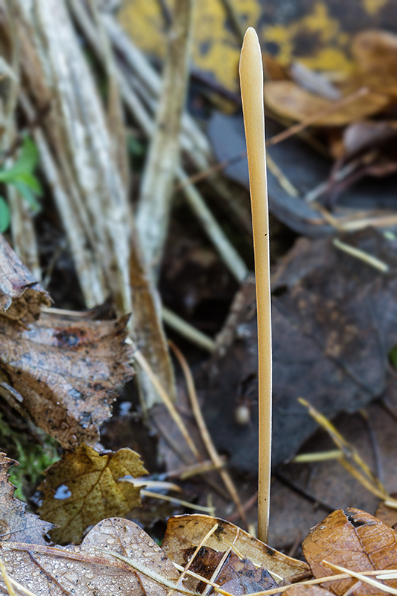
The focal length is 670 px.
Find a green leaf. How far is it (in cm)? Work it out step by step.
Position in the image: (27, 157)
Endpoints: (22, 171), (30, 138)
Size in the image = sqrt((30 - 22)^2 + (171 - 138)^2) = 34 px
Actual size: about 1.0 cm
Distance from the camera = focal length * actual size / size in the image = 670 * 1.0 / 34 = 19.7 cm
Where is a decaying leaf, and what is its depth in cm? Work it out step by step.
Position in the image: (223, 540)
Endpoints: (167, 527), (307, 568)
Size in the image = sqrt((307 - 167)^2 + (568 - 527)^2) = 146 px
Actual size: about 2.9 cm
Distance from the camera = focal length * actual size / size in the image = 670 * 2.9 / 146 = 13.3 cm
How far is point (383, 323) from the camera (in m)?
0.190
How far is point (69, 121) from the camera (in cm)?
20.1
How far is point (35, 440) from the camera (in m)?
0.156
